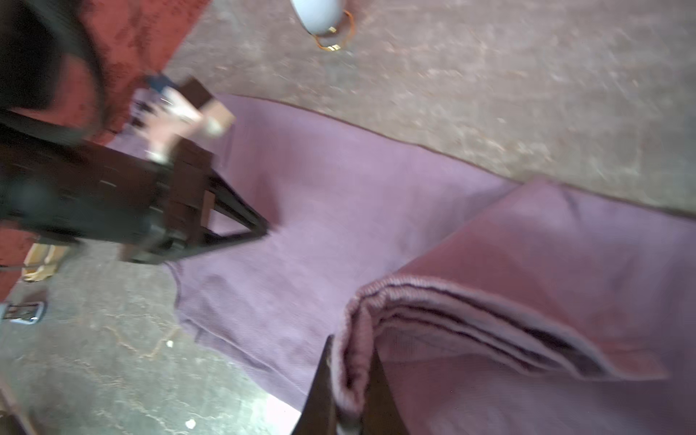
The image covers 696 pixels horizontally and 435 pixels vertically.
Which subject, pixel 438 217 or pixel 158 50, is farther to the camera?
pixel 158 50

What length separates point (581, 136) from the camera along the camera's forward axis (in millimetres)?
224

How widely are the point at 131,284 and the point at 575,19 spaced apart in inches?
23.45

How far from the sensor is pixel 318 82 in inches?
13.45

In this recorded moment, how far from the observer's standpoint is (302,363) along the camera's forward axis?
0.225 meters

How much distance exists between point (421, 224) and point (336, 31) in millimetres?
303

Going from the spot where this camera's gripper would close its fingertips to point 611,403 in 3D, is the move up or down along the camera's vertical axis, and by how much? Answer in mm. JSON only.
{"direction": "down", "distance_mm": 61}

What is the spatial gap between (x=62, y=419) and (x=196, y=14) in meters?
0.653

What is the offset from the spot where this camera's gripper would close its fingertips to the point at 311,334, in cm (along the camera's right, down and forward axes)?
(-2.9, 5.9, 13.7)

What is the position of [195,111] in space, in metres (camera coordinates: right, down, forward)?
(-0.127, -0.080, 0.210)

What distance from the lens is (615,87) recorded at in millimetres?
229

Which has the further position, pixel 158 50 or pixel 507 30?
pixel 158 50

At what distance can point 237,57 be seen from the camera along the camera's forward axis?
0.417 metres

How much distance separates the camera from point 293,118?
332 mm

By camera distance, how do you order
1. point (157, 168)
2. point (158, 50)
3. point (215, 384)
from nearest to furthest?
point (157, 168)
point (215, 384)
point (158, 50)

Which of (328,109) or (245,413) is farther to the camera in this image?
(328,109)

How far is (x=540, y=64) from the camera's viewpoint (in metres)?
0.258

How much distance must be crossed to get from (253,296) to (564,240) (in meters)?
0.285

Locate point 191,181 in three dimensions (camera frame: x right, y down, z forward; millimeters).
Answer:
(-108, -20, 174)

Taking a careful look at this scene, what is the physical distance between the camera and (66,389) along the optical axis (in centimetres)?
28.9

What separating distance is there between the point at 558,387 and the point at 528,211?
0.382 feet

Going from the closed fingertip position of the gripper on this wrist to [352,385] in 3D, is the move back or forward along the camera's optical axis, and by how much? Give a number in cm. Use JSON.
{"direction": "back", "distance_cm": 2.4}

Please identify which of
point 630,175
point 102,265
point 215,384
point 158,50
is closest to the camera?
point 630,175

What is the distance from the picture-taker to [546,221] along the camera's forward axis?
7.78 inches

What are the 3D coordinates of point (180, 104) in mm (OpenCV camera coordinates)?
(-137, -84, 206)

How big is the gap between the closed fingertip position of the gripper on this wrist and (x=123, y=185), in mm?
166

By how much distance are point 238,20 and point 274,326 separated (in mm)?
503
